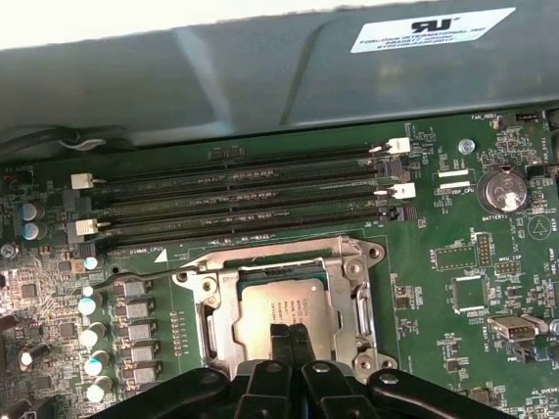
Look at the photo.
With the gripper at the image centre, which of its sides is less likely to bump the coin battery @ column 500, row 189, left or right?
left
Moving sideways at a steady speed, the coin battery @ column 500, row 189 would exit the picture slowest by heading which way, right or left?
left
